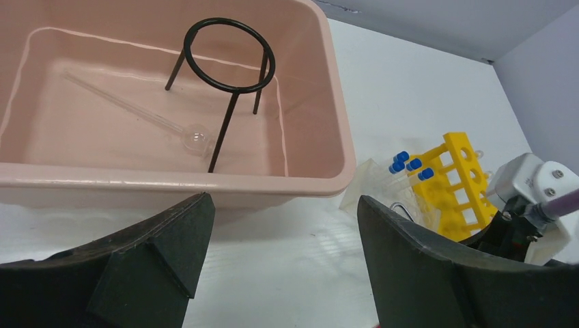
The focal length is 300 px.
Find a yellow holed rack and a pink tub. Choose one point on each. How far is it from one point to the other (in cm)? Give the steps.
Yellow holed rack: pixel (435, 189), depth ~ 46.9 cm
Pink tub: pixel (89, 156), depth ~ 29.9 cm
Gap in the image plane ~ 43.5 cm
Depth gap = 46.9 - 29.9 = 17.0 cm
Straight-line distance = sqrt(gap in the image plane**2 + depth gap**2) = sqrt(43.5**2 + 17.0**2) = 46.7 cm
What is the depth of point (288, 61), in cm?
33.4
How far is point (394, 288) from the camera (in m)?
0.09
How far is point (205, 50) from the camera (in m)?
0.34
